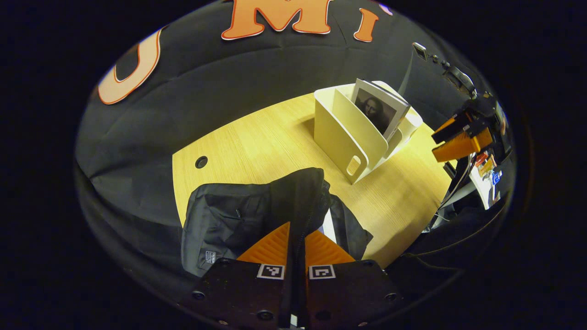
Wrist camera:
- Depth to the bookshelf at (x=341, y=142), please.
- 0.336 m from the camera.
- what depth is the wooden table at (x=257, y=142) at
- Depth: 0.495 m.
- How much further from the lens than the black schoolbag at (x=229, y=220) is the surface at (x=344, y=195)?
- Approximately 0.072 m.
